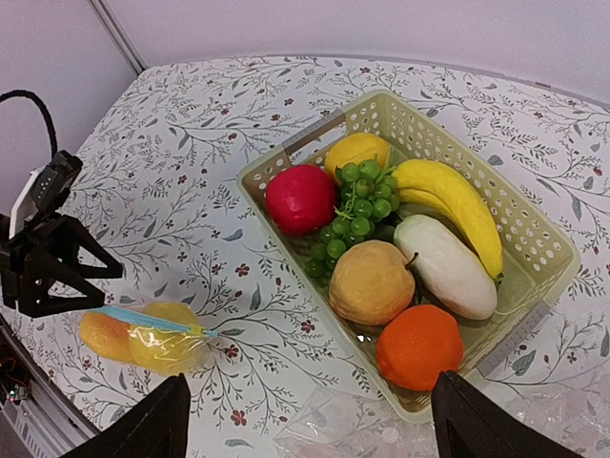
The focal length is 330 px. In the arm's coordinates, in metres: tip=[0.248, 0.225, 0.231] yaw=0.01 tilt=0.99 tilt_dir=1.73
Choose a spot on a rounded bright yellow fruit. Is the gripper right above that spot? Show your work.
Rounded bright yellow fruit: pixel (360, 147)
Where the gripper would land: (362, 395)
Gap right in the picture ≈ 0.025 m
Gap up in the picture ≈ 0.249 m
Picture right, in the arm's axes = (cos(yaw), sin(yaw)) = (cos(0.01), sin(0.01)) = (1.000, 0.010)
Picture up, in the arm's axes = (-sin(yaw), cos(yaw)) = (-0.010, 1.000)
Move = gap right * picture right + gap up * picture up = 0.025 * (1.000, 0.010) + 0.249 * (-0.010, 1.000) = (0.023, 0.249) m
Target = tip + move = (0.248, 0.225) + (0.023, 0.249) = (0.271, 0.474) m
Distance to move = sqrt(0.023^2 + 0.249^2) = 0.250 m
Lined up (within 0.02 m)? 0.250 >= 0.02, so no
